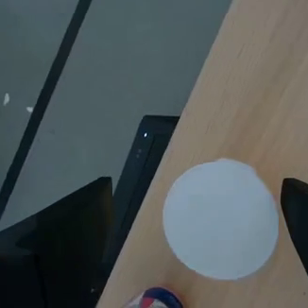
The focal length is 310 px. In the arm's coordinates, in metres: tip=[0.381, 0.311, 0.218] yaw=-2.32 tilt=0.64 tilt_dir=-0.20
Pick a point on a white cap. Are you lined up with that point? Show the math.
White cap: at (221, 218)
Going straight down, the gripper lands at: (208, 194)
Gap right in the picture ~ 0.005 m
Gap up in the picture ~ -0.009 m
Picture right, in the arm's axes = (cos(yaw), sin(yaw)) = (cos(-2.32), sin(-2.32)) = (-0.681, -0.732)
Picture up, in the arm's axes = (-sin(yaw), cos(yaw)) = (0.732, -0.681)
Move = gap right * picture right + gap up * picture up = 0.005 * (-0.681, -0.732) + (-0.009) * (0.732, -0.681) = (-0.010, 0.002) m
New position = tip + move = (0.381, 0.311) + (-0.010, 0.002) = (0.371, 0.313) m
Distance to move = sqrt((-0.010)**2 + 0.002**2) = 0.010 m
Lined up (within 0.02 m)? 0.010 < 0.02, so yes
